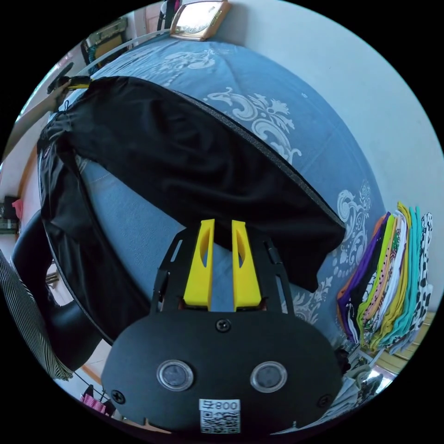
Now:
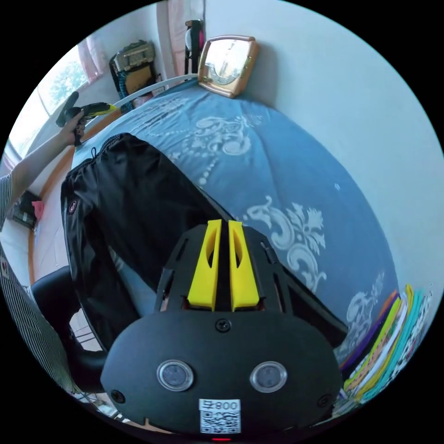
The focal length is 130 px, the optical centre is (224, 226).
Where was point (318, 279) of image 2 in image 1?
[293, 154]
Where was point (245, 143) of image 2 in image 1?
[210, 62]
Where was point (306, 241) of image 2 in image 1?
[272, 119]
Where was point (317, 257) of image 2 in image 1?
[287, 135]
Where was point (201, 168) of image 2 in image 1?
[166, 78]
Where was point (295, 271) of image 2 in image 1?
[263, 140]
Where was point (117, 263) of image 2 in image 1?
[80, 167]
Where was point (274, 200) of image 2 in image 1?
[234, 90]
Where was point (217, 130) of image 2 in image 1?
[184, 58]
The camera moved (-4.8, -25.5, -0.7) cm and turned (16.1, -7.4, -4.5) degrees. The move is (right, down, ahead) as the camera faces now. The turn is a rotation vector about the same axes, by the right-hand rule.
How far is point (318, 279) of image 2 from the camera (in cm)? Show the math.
Match in image 1: (293, 154)
Lens distortion: too large to triangulate
Estimated depth ≈ 31.8 cm
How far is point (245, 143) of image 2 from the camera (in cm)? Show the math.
Match in image 1: (210, 62)
Lens distortion: too large to triangulate
Estimated depth ≈ 45.6 cm
